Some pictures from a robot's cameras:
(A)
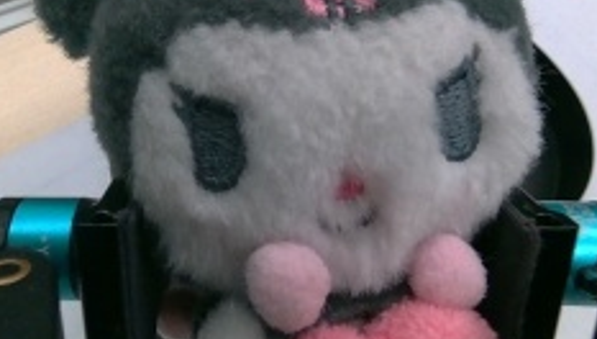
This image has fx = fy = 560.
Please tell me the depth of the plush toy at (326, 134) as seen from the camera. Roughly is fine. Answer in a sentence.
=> The plush toy at (326, 134) has a depth from the camera of 59 mm.
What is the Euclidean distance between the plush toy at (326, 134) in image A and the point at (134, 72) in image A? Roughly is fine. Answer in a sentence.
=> The estimated distance from the point at (134, 72) in image A to the plush toy at (326, 134) in image A is 22 mm.
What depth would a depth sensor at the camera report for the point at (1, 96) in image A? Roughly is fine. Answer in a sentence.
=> From where the picture was taken, the point at (1, 96) in image A is about 307 mm away.
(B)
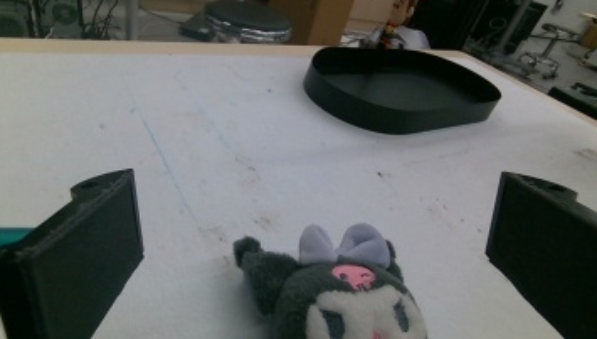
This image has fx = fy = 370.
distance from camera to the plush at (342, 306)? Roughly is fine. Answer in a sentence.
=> From where the picture was taken, the plush at (342, 306) is about 148 mm away.
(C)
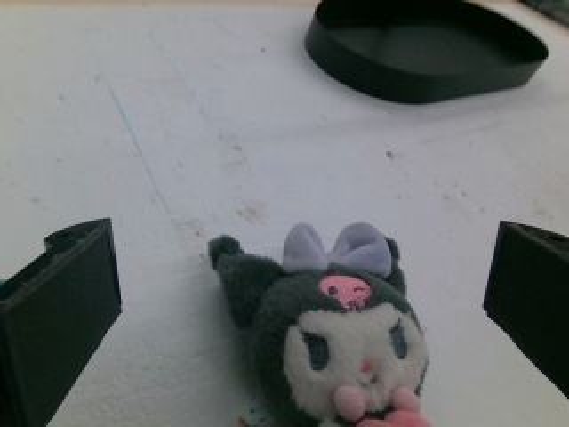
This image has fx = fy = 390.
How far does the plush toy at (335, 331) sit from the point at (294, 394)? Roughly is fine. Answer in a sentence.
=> The straight-line distance between the point at (294, 394) and the plush toy at (335, 331) is 24 mm.
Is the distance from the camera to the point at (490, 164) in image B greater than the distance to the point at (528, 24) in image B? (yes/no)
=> no
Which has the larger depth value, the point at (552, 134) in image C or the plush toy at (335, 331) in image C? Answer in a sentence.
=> Of the two, the point at (552, 134) in image C and the plush toy at (335, 331) in image C, the farther is the point at (552, 134) in image C.
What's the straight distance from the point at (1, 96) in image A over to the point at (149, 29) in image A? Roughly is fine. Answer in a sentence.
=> The straight-line distance between the point at (1, 96) in image A and the point at (149, 29) in image A is 296 mm.
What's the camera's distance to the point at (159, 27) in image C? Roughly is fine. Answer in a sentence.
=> From the lens, the point at (159, 27) in image C is about 336 mm away.
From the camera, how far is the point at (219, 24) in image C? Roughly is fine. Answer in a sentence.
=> The z-distance from the camera to the point at (219, 24) in image C is 365 mm.
